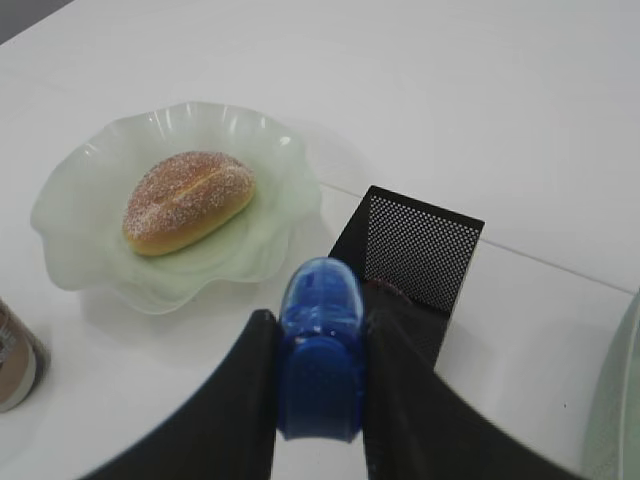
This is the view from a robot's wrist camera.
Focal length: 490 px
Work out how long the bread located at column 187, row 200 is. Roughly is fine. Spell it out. Eleven centimetres.
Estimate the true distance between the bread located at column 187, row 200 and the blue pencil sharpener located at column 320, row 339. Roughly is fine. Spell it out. Thirty centimetres.
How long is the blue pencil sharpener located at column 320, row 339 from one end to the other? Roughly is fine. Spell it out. Four centimetres.
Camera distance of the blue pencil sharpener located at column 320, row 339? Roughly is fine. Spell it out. Ten centimetres.
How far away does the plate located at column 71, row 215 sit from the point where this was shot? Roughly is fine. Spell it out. Forty centimetres.
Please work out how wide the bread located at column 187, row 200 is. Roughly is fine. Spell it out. Seven centimetres.
